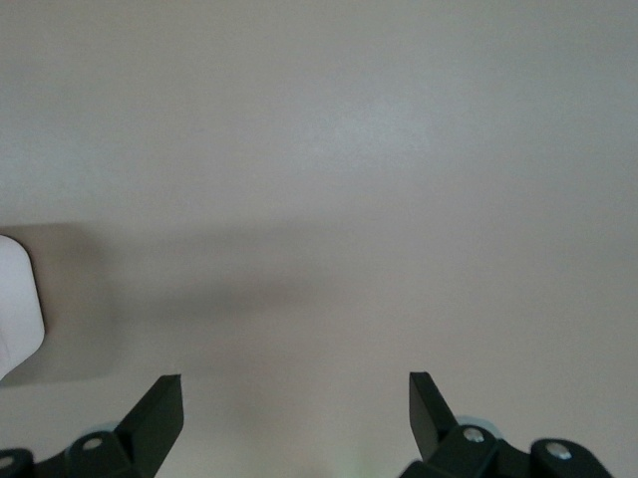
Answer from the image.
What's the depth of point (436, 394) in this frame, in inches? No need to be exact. Estimated at 5 in.
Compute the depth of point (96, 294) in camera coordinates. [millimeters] Point (96, 294) sits about 602 mm away.
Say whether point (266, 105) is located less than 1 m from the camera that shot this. yep
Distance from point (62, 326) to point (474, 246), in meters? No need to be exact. 0.66 m or so.
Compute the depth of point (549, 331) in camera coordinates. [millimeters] It's roughly 622 mm from the lens.
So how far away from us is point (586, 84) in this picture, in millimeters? Close to 555 mm.
